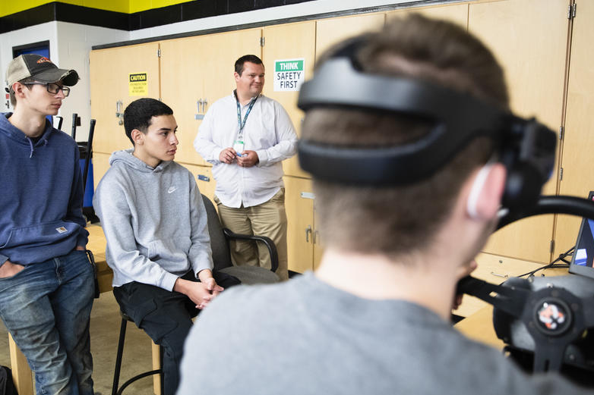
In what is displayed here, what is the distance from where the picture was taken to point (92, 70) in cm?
584

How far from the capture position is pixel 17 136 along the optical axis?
6.03ft

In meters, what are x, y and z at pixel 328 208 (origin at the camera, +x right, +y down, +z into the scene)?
(0.03, 0.01, 0.52)

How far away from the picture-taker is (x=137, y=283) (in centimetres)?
203

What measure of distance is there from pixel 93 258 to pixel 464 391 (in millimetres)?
1912

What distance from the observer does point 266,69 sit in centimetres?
397

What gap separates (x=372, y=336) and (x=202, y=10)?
17.6 ft

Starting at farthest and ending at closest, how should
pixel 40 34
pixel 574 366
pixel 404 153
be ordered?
pixel 40 34, pixel 574 366, pixel 404 153

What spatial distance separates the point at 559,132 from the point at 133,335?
9.25ft

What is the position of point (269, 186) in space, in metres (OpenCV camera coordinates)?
(-0.19, -0.08, 3.40)

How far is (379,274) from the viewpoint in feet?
1.65

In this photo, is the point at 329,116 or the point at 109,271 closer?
the point at 329,116

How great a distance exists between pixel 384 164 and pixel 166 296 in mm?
1721

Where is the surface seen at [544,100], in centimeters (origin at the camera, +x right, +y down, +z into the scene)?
(140, -55, 275)

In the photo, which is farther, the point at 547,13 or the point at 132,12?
the point at 132,12

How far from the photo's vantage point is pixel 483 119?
47 centimetres

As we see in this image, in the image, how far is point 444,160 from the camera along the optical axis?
46 centimetres

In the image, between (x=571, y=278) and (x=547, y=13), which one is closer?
(x=571, y=278)

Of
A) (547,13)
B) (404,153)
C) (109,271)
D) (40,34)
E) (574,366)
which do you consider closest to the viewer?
(404,153)

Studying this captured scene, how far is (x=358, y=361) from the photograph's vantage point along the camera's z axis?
43 cm

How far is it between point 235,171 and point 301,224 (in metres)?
0.78

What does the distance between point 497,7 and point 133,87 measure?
379 cm

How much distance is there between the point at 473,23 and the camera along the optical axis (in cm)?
294
